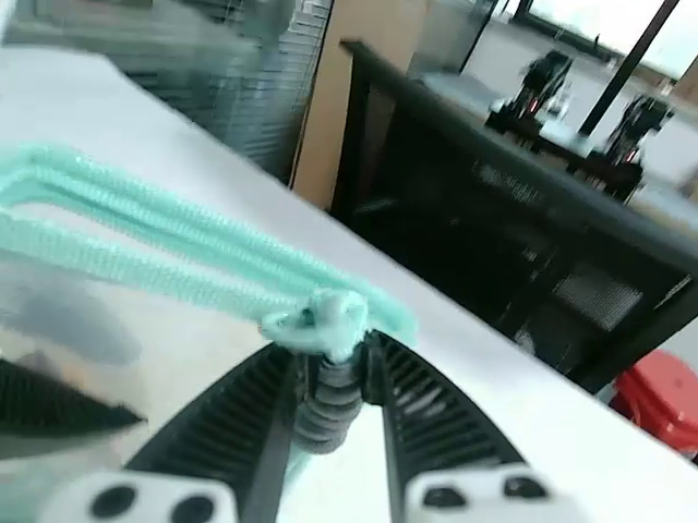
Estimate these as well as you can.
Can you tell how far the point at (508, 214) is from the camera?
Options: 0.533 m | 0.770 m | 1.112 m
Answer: 0.533 m
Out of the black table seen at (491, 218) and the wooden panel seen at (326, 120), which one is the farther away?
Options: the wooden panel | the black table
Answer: the wooden panel
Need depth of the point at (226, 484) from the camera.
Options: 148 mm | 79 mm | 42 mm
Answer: 79 mm
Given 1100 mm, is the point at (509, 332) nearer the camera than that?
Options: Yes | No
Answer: Yes
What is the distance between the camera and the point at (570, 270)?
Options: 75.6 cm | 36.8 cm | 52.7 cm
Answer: 52.7 cm
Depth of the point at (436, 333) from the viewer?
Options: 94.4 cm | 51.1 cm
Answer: 51.1 cm
